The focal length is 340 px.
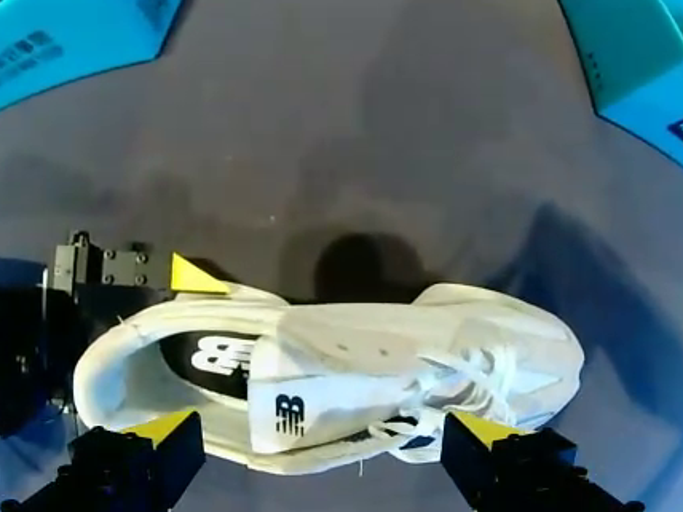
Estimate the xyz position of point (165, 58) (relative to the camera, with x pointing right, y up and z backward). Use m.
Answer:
(-0.149, 0.180, -0.229)

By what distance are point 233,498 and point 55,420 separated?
193 millimetres

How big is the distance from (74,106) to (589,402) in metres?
0.555

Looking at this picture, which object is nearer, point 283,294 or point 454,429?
point 454,429

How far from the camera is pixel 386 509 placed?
20.9 cm

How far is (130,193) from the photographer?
0.220 meters

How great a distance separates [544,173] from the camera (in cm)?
23.2

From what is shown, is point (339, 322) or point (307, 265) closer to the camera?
point (339, 322)

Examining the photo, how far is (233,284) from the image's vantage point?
21.5 centimetres

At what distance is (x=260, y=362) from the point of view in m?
0.116

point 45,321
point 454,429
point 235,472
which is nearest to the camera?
point 454,429

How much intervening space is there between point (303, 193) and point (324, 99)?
7.5cm

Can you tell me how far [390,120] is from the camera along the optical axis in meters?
0.229

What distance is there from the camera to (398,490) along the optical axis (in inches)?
8.30

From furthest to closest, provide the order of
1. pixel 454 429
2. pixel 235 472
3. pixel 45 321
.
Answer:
1. pixel 235 472
2. pixel 45 321
3. pixel 454 429

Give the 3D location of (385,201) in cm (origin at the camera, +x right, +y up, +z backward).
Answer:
(3.0, 3.7, -22.5)

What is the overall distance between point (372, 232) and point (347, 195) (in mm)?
30

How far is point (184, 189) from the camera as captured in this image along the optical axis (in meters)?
0.221

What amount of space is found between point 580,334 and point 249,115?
0.313 meters

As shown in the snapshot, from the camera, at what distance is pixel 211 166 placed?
22.3cm

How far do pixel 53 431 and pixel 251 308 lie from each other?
288mm

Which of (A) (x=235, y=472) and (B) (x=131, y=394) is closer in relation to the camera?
(B) (x=131, y=394)

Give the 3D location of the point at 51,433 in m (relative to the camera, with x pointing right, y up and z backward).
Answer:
(-0.285, -0.165, -0.201)
